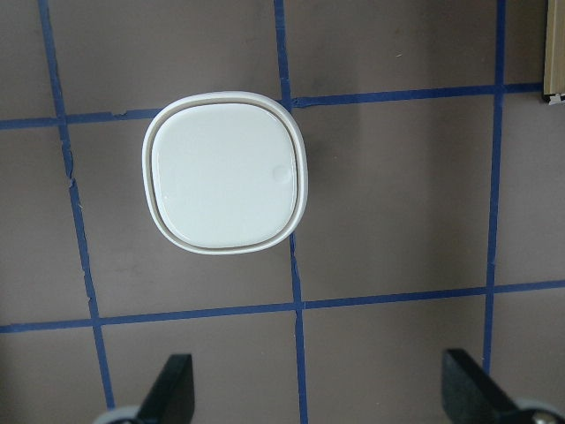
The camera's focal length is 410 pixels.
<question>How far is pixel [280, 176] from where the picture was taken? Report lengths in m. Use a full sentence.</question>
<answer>From the viewpoint of this photo, pixel [280, 176] is 0.329 meters away.</answer>
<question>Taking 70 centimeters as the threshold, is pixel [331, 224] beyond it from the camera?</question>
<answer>no</answer>
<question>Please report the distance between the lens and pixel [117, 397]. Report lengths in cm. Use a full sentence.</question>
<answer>Pixel [117, 397] is at a depth of 51.9 centimeters.</answer>
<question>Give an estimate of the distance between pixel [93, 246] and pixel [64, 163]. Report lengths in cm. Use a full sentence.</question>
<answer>The distance of pixel [93, 246] from pixel [64, 163] is about 9.8 centimeters.</answer>
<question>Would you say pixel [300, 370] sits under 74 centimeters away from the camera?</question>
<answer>yes</answer>
